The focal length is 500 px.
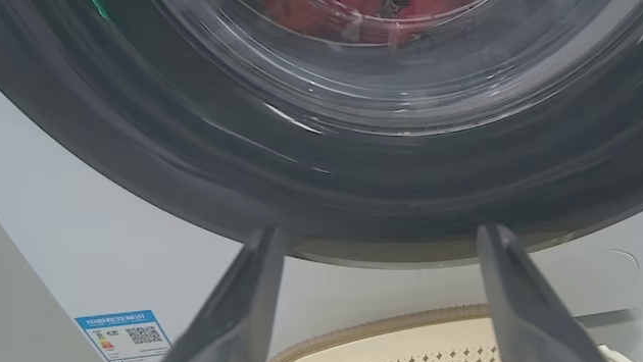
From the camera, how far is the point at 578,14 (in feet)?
0.903

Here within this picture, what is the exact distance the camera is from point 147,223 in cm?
35.7

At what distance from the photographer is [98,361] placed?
1.705 ft

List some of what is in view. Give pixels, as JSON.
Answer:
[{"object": "door", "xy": [23, 52]}]

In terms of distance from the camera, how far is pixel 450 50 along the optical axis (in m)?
0.314

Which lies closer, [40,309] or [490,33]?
[490,33]

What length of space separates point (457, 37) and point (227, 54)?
0.148 m

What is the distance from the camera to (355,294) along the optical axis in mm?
419

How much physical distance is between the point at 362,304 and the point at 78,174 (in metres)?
0.236

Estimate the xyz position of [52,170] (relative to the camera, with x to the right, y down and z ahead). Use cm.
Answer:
(-16.4, -0.6, 32.2)

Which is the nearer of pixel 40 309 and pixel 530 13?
pixel 530 13

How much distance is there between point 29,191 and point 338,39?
0.220 m

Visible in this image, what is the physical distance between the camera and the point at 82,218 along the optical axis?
1.153ft

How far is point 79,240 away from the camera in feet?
1.196

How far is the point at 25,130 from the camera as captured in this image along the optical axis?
302 millimetres

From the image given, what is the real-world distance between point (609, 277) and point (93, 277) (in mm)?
426

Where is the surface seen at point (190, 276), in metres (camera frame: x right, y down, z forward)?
(-0.098, 0.072, 0.396)
